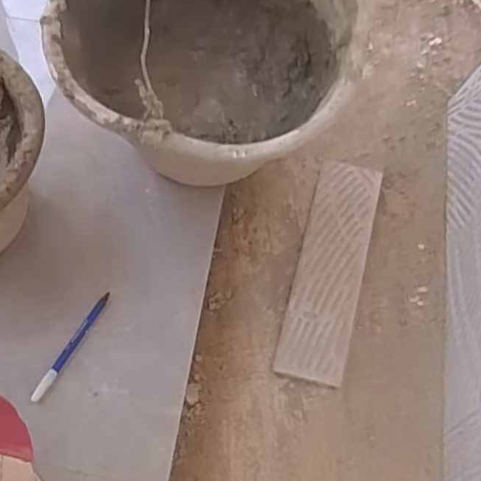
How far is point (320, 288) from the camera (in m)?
0.741
